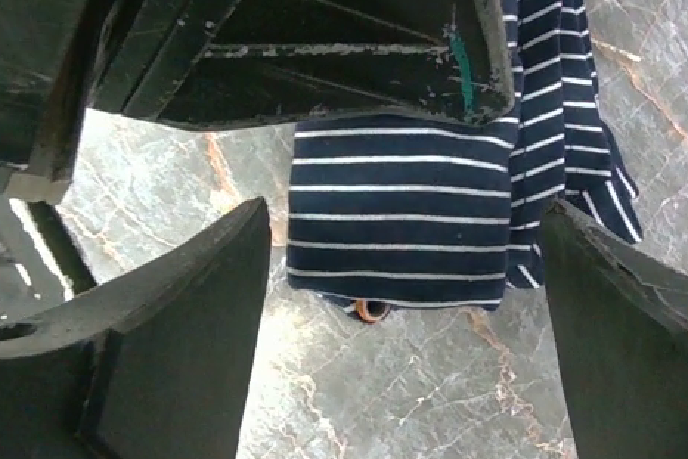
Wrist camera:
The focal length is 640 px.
Q1. my fingertips and the fabric at [421, 197]: how far apart?
A1. Roughly 9 mm.

